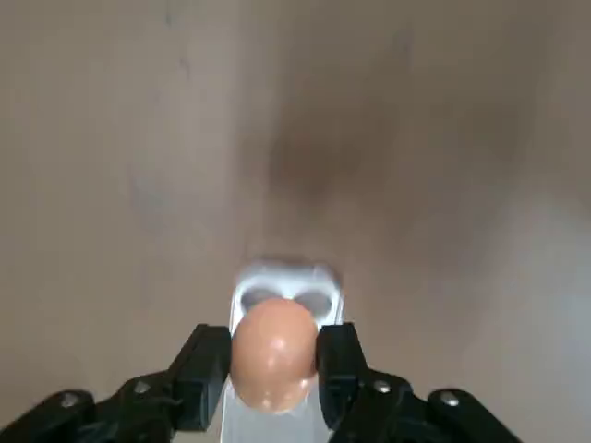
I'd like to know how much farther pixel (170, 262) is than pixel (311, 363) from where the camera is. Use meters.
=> 0.211 meters.
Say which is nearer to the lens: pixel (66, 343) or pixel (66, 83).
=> Pixel (66, 83).
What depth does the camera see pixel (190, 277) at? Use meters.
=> 0.346 meters.
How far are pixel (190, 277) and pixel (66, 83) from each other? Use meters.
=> 0.193 meters.
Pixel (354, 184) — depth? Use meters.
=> 0.331 meters.
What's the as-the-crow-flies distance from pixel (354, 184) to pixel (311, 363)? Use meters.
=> 0.227 meters.
